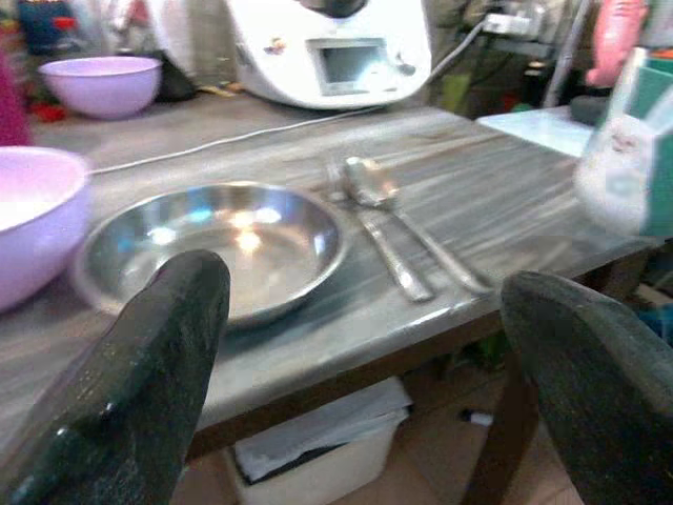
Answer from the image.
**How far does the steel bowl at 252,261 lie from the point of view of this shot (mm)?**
288

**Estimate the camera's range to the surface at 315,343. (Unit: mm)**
237

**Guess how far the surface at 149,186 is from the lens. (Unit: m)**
0.397

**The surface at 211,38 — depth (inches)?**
28.2

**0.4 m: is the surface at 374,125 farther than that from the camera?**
Yes

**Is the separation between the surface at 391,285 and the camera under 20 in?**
Yes

